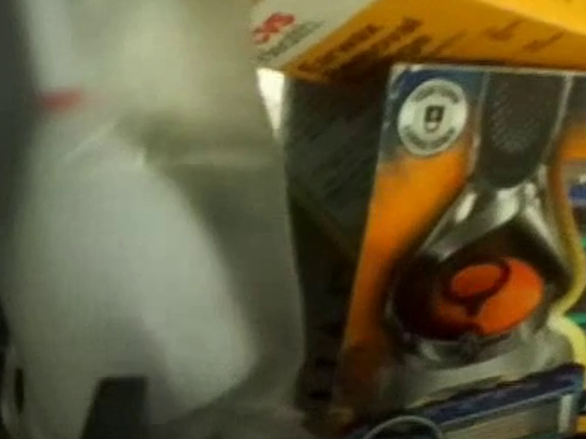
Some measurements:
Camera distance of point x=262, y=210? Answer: About 17.3 centimeters from the camera.
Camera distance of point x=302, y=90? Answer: About 21.8 centimeters from the camera.
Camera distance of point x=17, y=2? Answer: About 15.8 centimeters from the camera.
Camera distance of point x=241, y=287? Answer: About 17.0 centimeters from the camera.
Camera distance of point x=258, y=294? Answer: About 17.2 centimeters from the camera.
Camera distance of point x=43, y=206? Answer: About 16.1 centimeters from the camera.
